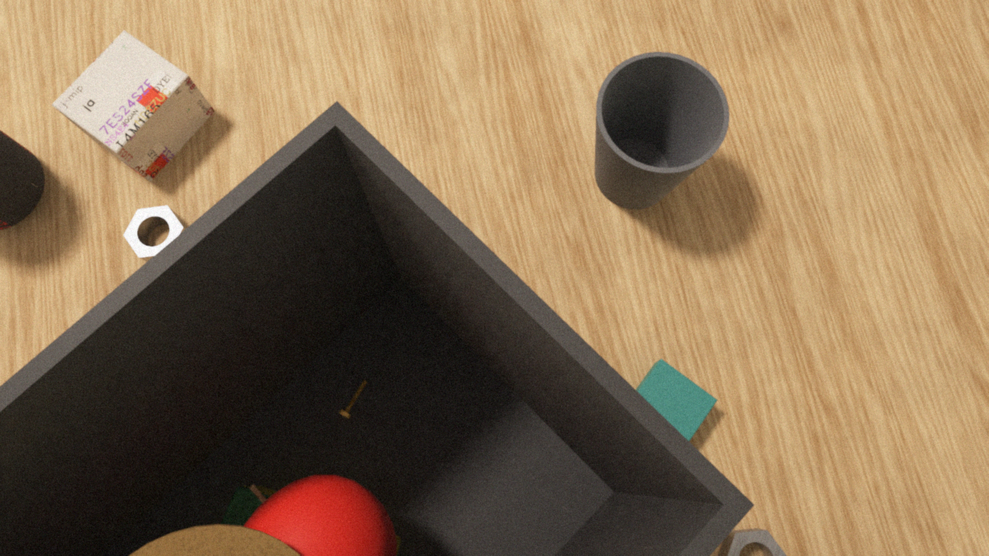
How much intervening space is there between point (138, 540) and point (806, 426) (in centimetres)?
40.6

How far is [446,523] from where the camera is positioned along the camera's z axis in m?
0.44

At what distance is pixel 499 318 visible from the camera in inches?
12.12

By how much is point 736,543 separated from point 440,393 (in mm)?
193

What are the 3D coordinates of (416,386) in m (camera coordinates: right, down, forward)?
(-0.049, 0.067, 0.465)

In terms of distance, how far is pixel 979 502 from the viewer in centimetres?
45.3

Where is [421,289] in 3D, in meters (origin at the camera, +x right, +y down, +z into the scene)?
(-0.043, 0.007, 0.445)

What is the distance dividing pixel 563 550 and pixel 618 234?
0.656ft

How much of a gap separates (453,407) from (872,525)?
0.26 meters

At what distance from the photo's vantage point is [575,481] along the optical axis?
0.45 meters

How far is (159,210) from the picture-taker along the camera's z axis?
1.568 feet

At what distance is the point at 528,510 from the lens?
0.45m

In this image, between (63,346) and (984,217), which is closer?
(63,346)

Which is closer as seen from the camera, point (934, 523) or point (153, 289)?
point (153, 289)

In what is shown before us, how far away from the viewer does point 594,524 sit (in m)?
0.41

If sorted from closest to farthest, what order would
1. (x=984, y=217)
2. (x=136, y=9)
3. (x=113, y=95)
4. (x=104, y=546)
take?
(x=104, y=546)
(x=113, y=95)
(x=984, y=217)
(x=136, y=9)

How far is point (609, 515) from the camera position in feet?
1.30
